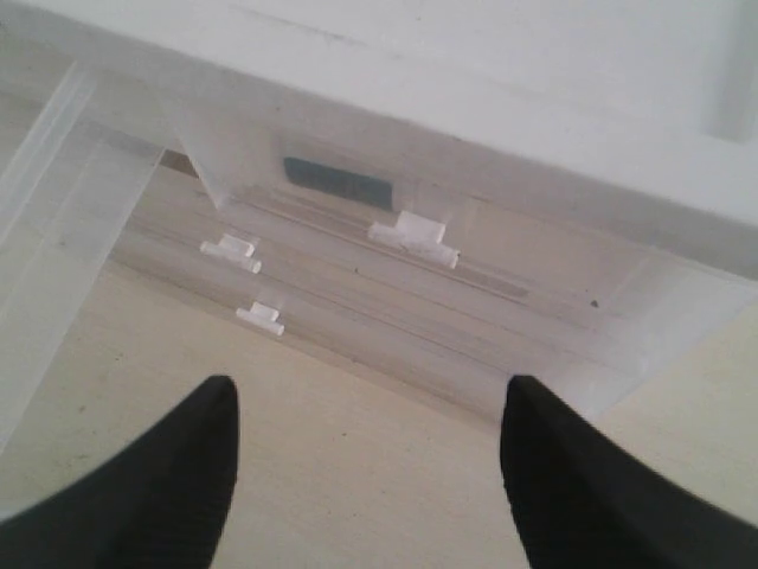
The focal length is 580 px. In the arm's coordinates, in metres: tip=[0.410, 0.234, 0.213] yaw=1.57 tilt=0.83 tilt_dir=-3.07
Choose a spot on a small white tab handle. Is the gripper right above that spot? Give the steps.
Small white tab handle: at (417, 236)
Going straight down, the gripper lands at: (399, 503)
Error right in the image ≈ 0.011 m
Error up in the image ≈ 0.064 m
Image right, in the arm's axes = (cos(yaw), sin(yaw)) = (cos(1.57), sin(1.57)) = (0.001, 1.000)
Image up, in the arm's axes = (-sin(yaw), cos(yaw)) = (-1.000, 0.001)
Move = error right * image right + error up * image up = 0.011 * (0.001, 1.000) + 0.064 * (-1.000, 0.001) = (-0.064, 0.011) m
New position = tip + move = (0.410, 0.234) + (-0.064, 0.011) = (0.346, 0.245) m
Length of the move = sqrt((-0.064)^2 + 0.011^2) = 0.065 m
Lined up (within 0.02 m)? 0.065 >= 0.02, so no
